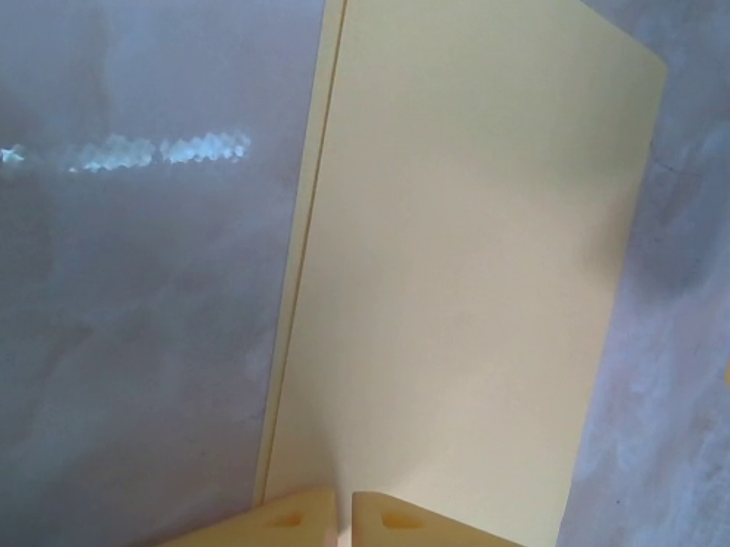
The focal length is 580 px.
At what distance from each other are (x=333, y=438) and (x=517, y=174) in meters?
0.06

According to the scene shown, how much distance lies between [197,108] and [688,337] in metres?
0.18

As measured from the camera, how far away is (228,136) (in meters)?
0.07

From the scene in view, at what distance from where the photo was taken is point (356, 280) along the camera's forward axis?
0.09 m

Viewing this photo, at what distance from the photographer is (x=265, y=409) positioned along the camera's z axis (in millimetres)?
80

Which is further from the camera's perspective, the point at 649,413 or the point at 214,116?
the point at 649,413

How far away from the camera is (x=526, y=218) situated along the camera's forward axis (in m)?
0.11

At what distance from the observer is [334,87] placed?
7.8cm

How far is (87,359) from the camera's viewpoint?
6.2 cm

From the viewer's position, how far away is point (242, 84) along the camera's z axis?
6.9 cm

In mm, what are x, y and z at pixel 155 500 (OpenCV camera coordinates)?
(-27, 29, 71)

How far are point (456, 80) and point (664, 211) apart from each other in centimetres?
9.0

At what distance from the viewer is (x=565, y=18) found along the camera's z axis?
0.11m

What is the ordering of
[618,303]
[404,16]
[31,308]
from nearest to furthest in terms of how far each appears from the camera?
[31,308]
[404,16]
[618,303]

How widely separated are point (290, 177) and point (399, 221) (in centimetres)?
2.2

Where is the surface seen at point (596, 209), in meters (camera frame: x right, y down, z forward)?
(0.051, -0.014, 0.131)

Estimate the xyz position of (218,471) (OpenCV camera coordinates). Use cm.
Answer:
(-2.0, 2.7, 7.7)

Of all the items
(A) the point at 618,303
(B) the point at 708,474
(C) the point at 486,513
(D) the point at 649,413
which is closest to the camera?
(C) the point at 486,513

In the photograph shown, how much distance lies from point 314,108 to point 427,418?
0.06 metres

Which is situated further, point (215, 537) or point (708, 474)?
point (708, 474)

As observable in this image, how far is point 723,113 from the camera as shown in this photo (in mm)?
169

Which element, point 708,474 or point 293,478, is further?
point 708,474

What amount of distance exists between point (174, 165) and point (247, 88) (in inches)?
0.52
